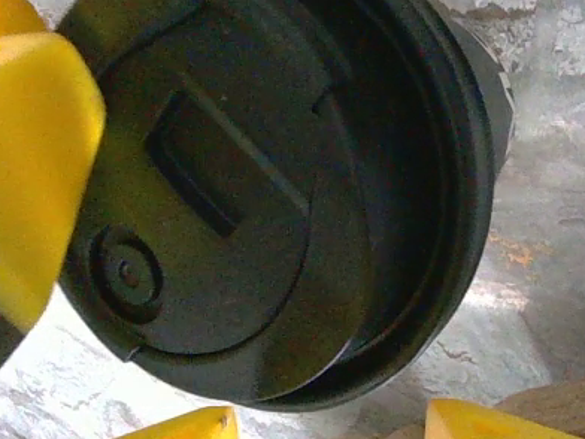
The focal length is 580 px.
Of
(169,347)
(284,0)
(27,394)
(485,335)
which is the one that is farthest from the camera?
(27,394)

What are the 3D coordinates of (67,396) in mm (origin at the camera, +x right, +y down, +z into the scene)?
(-142, 112, 379)

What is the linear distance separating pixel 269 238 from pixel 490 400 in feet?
0.552

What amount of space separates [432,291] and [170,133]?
4.6 cm

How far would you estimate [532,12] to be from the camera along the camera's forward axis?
167mm

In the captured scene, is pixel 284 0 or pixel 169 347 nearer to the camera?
pixel 284 0

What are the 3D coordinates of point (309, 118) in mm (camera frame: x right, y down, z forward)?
(2, -13, 77)

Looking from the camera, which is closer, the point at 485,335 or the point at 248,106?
the point at 248,106

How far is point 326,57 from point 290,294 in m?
0.034

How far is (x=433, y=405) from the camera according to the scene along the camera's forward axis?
0.287 ft

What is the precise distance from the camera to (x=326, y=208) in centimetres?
7.9

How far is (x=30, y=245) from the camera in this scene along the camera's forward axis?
0.078 m

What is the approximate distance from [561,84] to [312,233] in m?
0.125

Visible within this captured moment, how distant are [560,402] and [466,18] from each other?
115 mm

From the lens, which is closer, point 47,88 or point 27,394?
point 47,88

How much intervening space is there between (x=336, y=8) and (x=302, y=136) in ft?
0.063

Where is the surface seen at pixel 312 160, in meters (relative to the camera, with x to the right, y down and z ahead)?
(0.003, -0.008, 0.078)

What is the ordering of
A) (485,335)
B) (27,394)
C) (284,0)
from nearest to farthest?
(284,0) → (485,335) → (27,394)

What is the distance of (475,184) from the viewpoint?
77 mm

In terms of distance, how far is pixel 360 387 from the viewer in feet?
0.312

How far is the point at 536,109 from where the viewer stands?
0.576ft

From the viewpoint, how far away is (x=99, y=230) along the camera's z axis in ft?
0.345

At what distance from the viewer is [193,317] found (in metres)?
0.099
